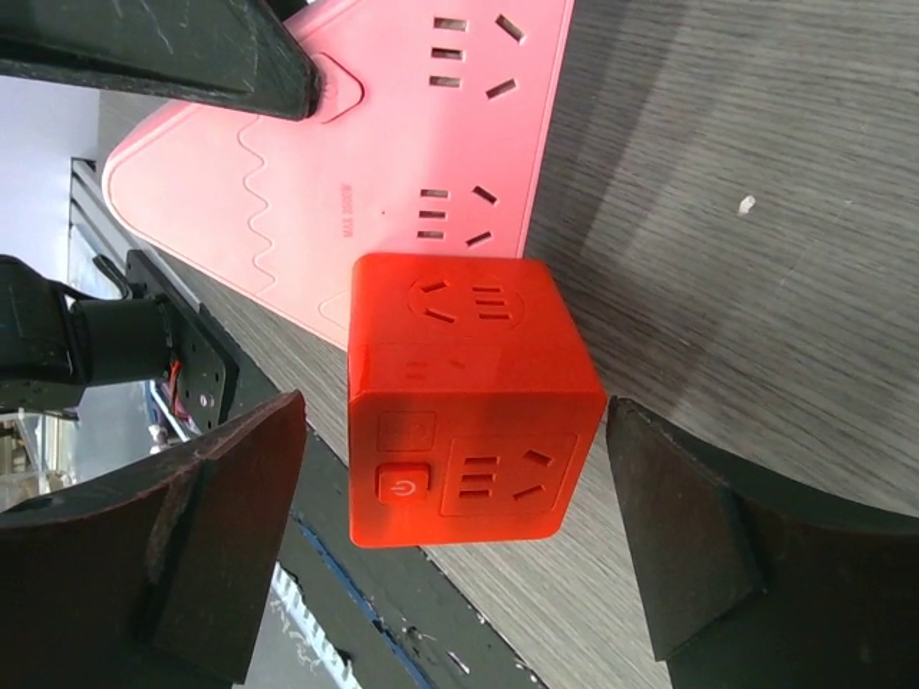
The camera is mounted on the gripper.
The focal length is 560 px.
(1) How wide must the gripper open to fit around the red cube? A rough figure will do.
Solution: Close to 6 cm.
(2) Quick one: depth of the flat pink triangle board? A rough figure will do.
Solution: Looks like 14 cm.
(3) the depth at the red cube? A rough figure will do.
Solution: I'd say 12 cm.
(4) In the actual world, the flat pink triangle board seen at (388, 142) is how far from the red cube seen at (467, 402)? A rough figure will do.
Solution: They're about 7 cm apart.
